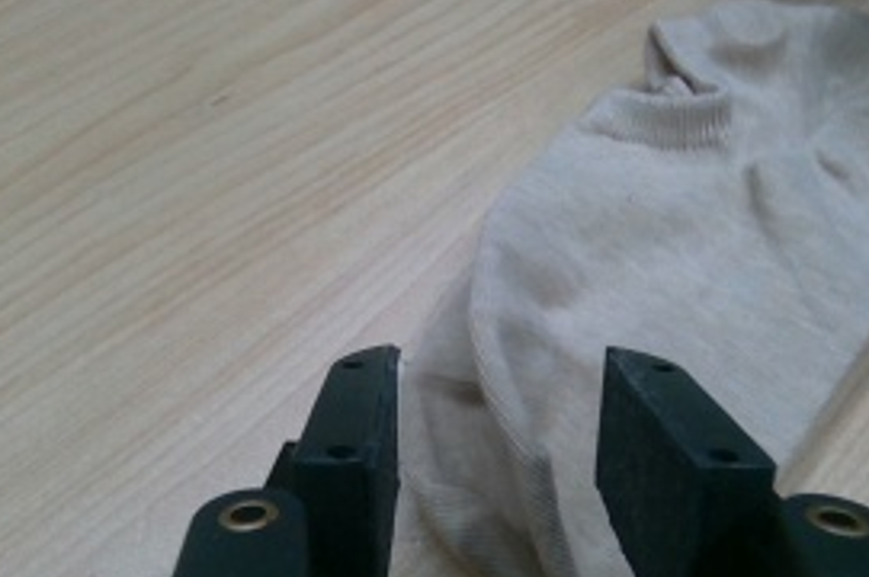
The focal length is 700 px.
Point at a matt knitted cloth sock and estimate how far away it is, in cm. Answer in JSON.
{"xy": [700, 232], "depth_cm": 16.9}
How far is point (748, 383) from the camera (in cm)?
14.8
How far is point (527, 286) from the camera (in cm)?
15.6
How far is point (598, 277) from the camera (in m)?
0.164
